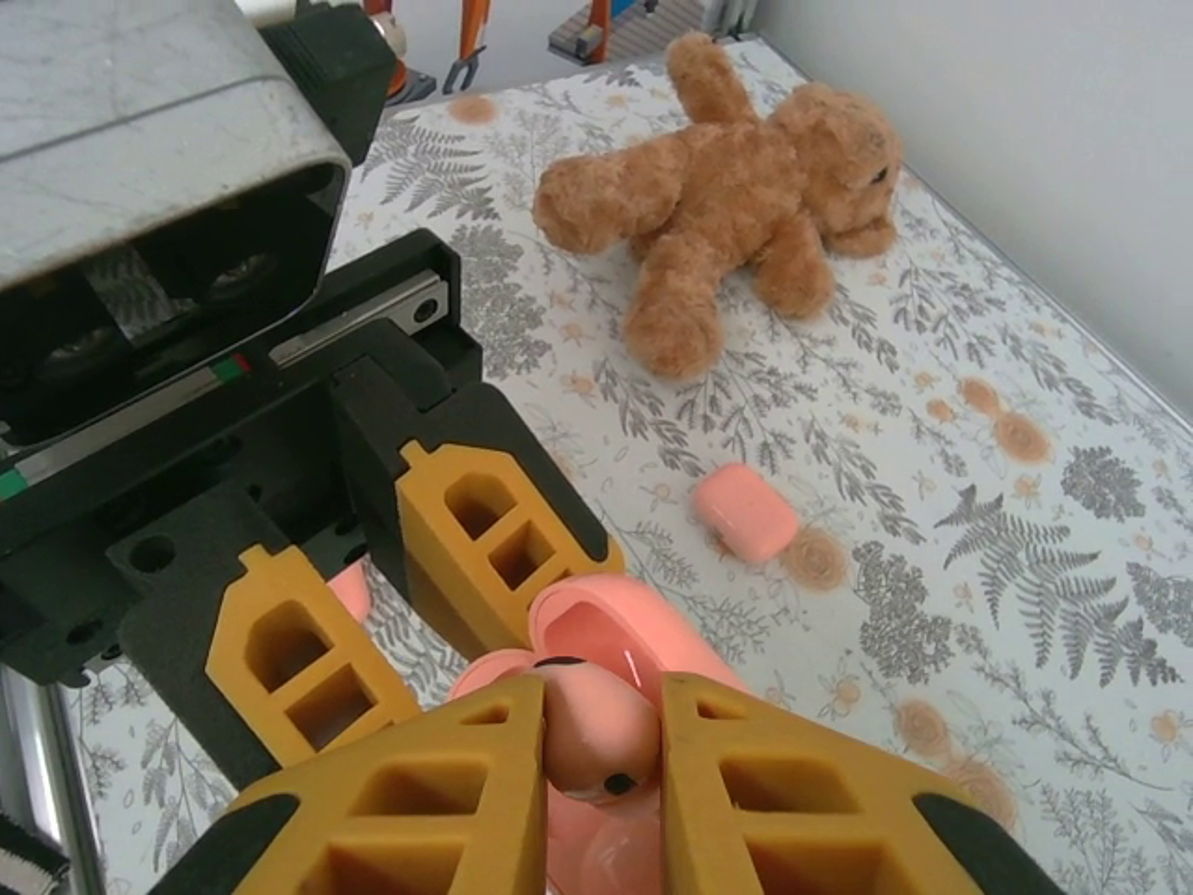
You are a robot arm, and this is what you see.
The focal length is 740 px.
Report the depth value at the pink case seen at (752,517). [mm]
425 millimetres
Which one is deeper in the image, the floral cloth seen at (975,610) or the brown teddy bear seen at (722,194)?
the brown teddy bear
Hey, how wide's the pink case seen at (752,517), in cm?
6.0 centimetres
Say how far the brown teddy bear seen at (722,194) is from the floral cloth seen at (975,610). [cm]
31.1 centimetres
